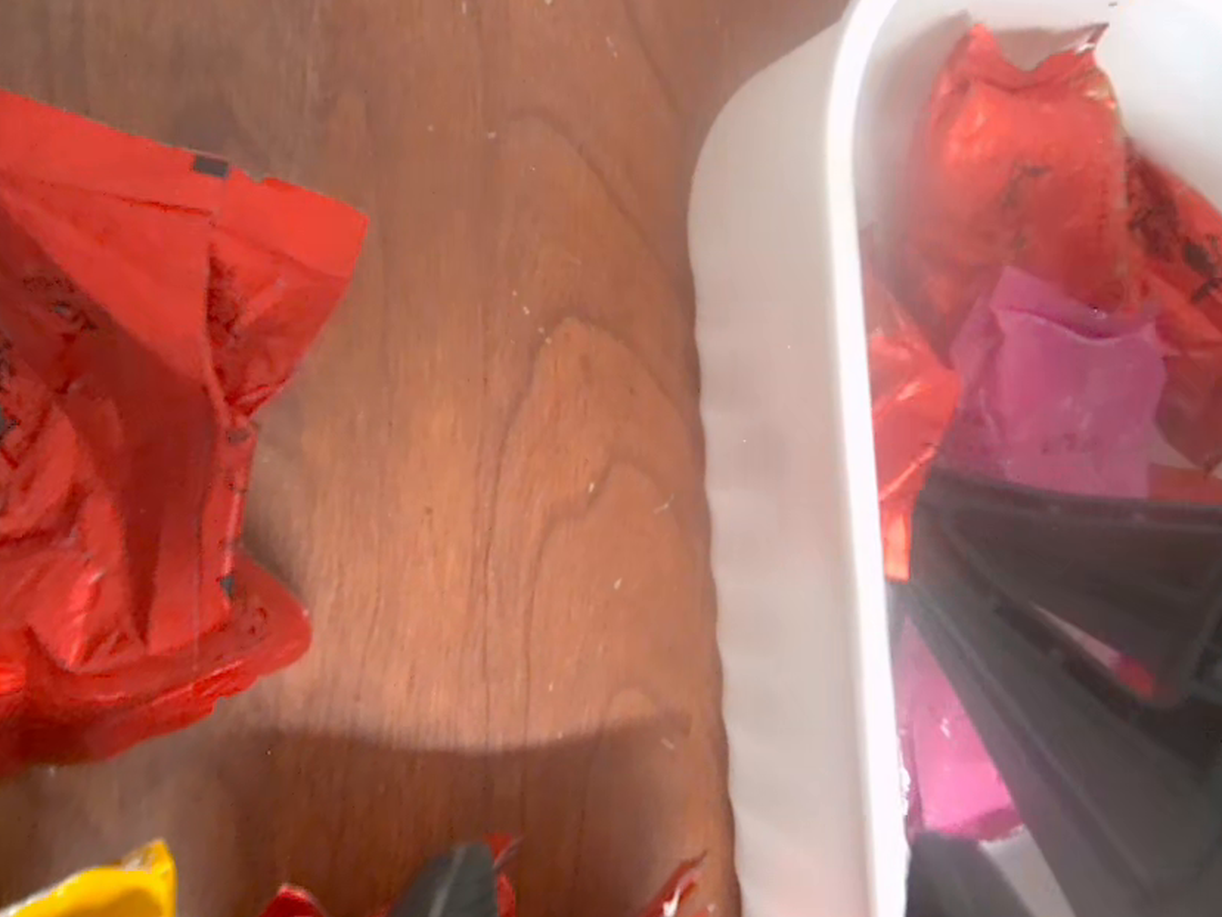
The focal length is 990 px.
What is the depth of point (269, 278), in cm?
14.4
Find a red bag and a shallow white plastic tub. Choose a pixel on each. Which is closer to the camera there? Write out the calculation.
Red bag: pixel (145, 279), depth ~ 13.6 cm
Shallow white plastic tub: pixel (824, 662), depth ~ 17.9 cm
Comparison: 13.6 < 17.9
Closer: red bag
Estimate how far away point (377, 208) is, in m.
0.189
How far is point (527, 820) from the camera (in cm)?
19.7
